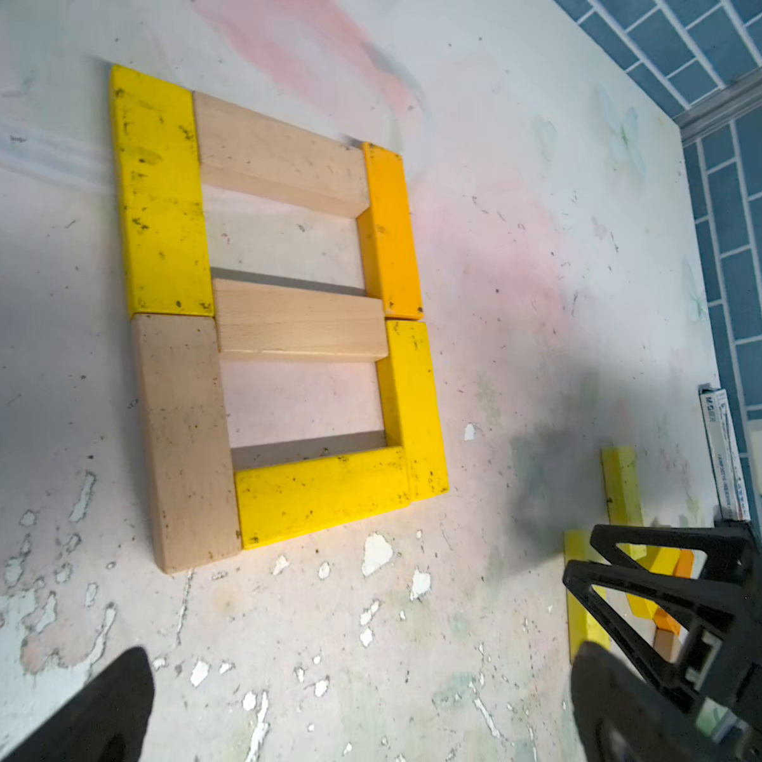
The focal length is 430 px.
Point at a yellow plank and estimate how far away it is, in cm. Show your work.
Position in the image: (153, 106)
Edges: (148, 76), (172, 314)
Size in the image = sqrt((172 - 148)^2 + (314 - 76)^2) = 239 px
Actual size: about 9.0 cm
Depth = focal length * actual size / size in the image = 430 * 9.0 / 239 = 16.2 cm
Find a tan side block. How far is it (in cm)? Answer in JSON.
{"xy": [195, 514], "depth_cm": 15.9}
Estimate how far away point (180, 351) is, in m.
0.16
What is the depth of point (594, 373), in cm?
38.1
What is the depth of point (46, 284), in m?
0.15
